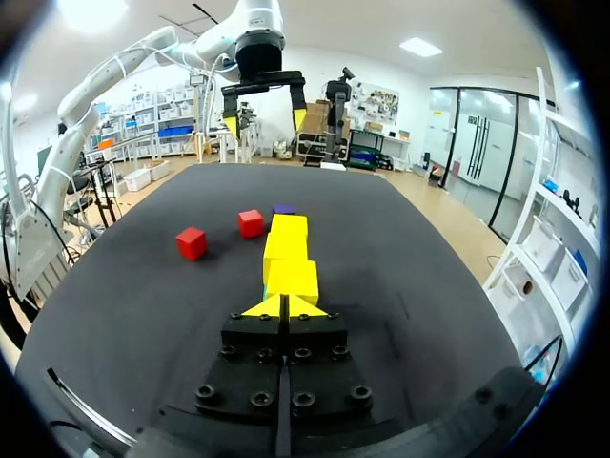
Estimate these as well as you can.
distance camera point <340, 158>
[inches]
The depth is 138.5 in.

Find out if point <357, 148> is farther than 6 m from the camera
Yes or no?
No

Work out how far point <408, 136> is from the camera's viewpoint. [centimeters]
About 372.1 cm from the camera.

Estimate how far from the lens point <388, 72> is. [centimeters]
Close to 302.8 cm.

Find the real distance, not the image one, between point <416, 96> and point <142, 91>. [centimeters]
Roughly 635.9 cm.

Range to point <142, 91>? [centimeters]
300.9 cm from the camera.

